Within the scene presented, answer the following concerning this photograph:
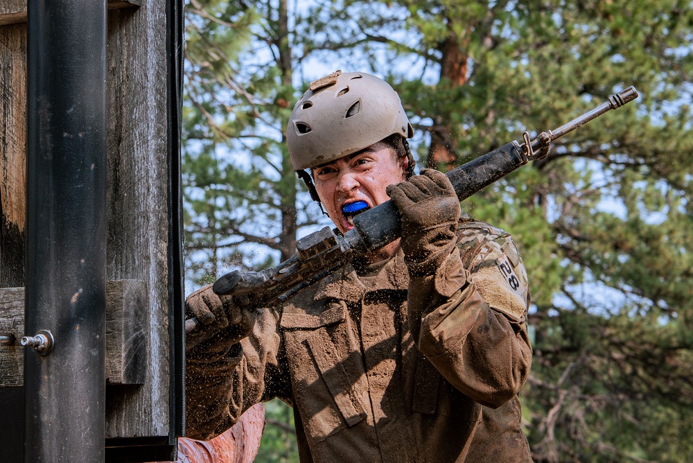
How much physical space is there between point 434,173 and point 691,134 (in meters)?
20.3

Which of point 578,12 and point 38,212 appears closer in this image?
point 38,212

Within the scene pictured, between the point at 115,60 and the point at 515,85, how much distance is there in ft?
61.4

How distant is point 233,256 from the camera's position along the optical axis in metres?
16.4

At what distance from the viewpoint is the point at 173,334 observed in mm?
4711

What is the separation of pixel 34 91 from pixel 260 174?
65.4 ft

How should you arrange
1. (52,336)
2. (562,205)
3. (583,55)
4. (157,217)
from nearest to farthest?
(52,336) → (157,217) → (583,55) → (562,205)

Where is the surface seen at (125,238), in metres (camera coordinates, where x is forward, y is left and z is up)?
(4.65, 0.62, -0.02)

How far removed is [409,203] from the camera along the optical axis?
251 inches

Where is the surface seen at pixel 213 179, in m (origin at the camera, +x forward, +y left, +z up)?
(24.56, 1.96, 0.76)

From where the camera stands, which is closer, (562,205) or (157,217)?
(157,217)

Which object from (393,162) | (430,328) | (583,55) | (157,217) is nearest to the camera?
(157,217)

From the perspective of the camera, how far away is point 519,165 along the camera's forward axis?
289 inches

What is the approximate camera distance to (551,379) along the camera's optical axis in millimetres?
31266

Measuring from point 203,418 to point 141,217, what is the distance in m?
3.04

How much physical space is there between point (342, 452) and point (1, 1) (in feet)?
10.3

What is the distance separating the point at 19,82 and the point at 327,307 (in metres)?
3.10

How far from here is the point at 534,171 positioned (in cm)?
2291

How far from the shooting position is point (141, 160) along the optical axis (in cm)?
474

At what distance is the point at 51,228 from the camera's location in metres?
3.94

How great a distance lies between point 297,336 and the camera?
7742 millimetres

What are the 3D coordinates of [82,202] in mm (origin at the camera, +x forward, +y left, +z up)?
(4008, 637, 71)

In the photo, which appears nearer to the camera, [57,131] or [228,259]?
[57,131]
